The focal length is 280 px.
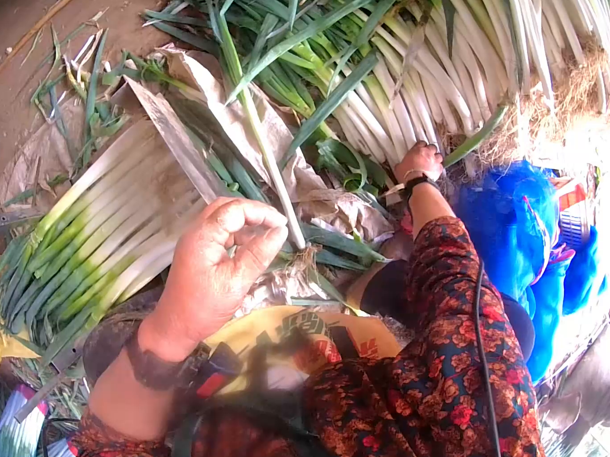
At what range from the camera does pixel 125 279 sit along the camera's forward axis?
43.6 centimetres

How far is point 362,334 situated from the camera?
458 millimetres

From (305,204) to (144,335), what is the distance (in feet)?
1.591

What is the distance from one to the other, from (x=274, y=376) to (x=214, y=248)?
26.0cm

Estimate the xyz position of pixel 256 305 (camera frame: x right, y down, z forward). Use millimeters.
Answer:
(-126, 202, 698)

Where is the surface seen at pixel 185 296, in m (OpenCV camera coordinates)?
(-0.082, 0.046, 0.172)

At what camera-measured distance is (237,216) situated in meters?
0.210

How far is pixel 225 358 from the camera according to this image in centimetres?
21.1

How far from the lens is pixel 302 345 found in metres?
0.453

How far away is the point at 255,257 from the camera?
0.643 ft

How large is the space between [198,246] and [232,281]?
0.116 ft

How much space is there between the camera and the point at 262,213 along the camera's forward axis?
223 millimetres

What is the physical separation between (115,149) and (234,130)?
268mm

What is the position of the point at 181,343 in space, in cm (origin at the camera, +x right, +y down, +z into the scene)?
(-9.2, 8.5, 17.6)

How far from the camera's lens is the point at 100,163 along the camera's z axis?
0.400 m

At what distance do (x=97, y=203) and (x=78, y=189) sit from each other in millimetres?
53

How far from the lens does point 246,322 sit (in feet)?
1.278
